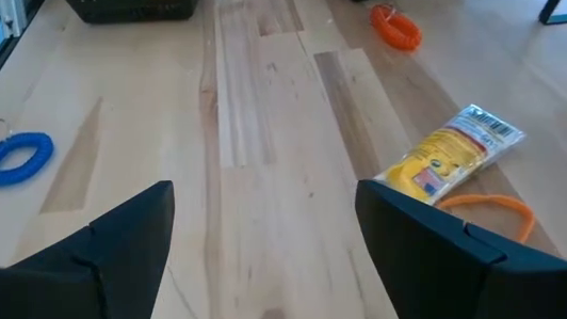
<question>Self-check: in my camera frame, up or down to aim at the orange coil at column 399, row 31? Tell me briefly.</question>
<answer>Up, toward the orange coil at column 399, row 31.</answer>
<question>How far must the end effector travel sideways and vertically to aim directly at the basket at column 108, row 0? Answer in a sentence.</question>
<answer>You'd go 0.150 metres to the left and 0.059 metres up.</answer>
<question>Determine if the end effector, advanced 0.04 metres along its pointing direction, would still be short of the yellow packet at column 463, row 147. Reply YES or NO.</question>
<answer>YES.</answer>
<question>Sideways adjustment for the yellow packet at column 463, row 147? Reply in plain English.</question>
<answer>Roughly 0.121 metres to the right for the yellow packet at column 463, row 147.</answer>
